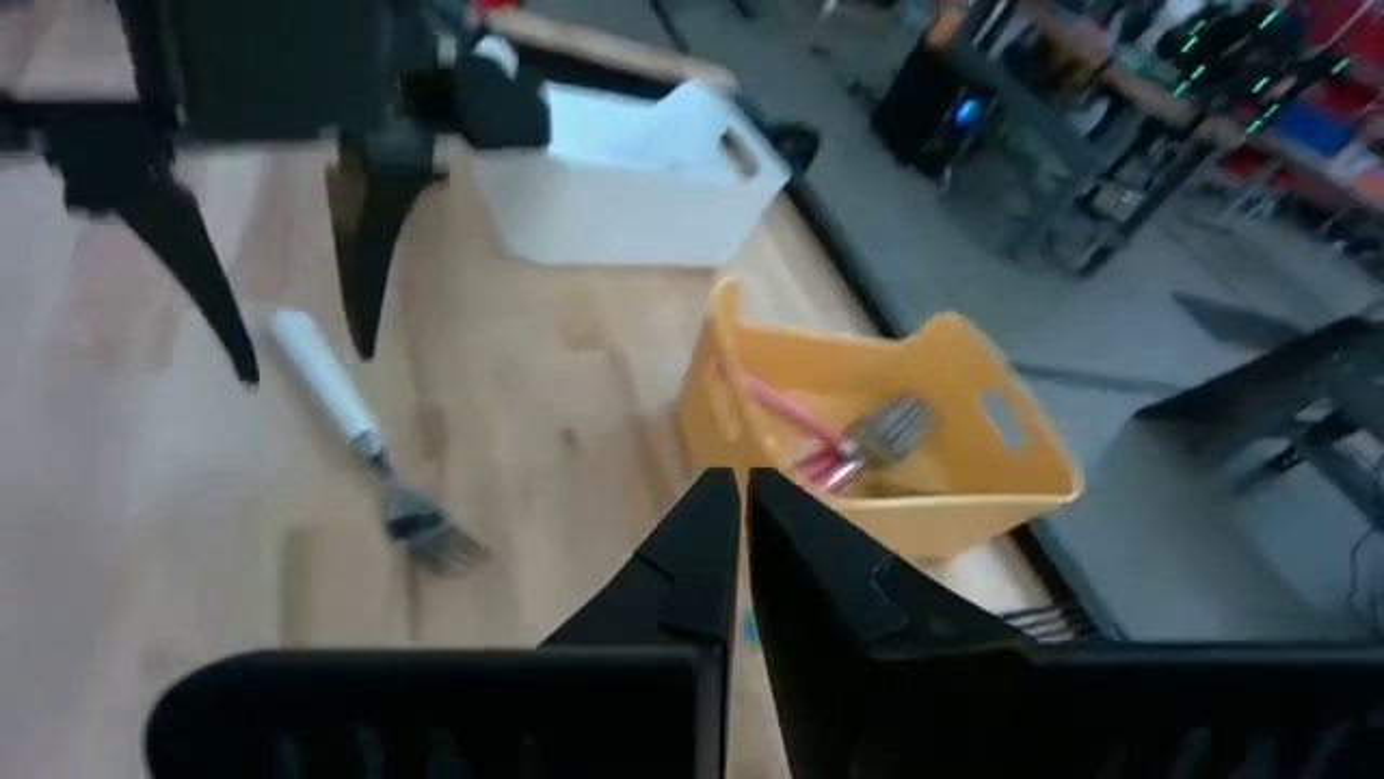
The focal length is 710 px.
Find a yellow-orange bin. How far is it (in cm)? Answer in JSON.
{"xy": [987, 474], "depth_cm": 42.0}
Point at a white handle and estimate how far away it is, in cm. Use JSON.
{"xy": [299, 338], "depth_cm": 33.4}
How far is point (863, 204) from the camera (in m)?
3.00
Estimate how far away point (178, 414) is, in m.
0.28
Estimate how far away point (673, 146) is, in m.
0.56
